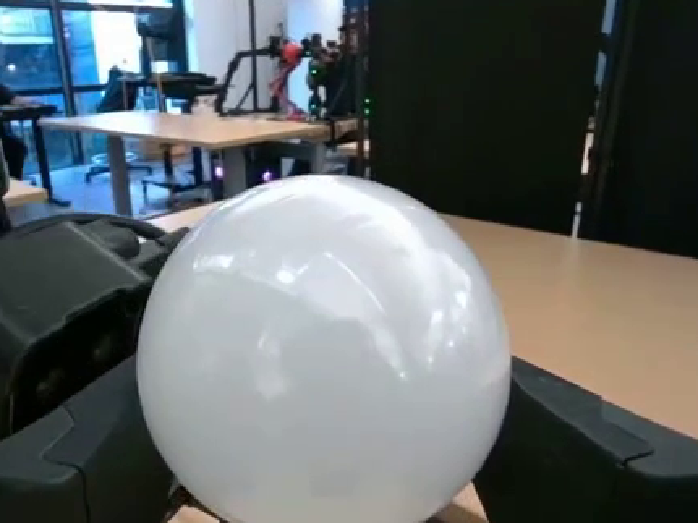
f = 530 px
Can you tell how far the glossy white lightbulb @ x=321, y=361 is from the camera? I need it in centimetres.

~7 cm

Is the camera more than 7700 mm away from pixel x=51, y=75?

no

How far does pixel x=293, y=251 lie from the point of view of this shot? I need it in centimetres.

~7 cm

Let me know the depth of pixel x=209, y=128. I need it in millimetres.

~2818 mm

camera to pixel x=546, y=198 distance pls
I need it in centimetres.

~115 cm

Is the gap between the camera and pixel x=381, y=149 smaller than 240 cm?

yes

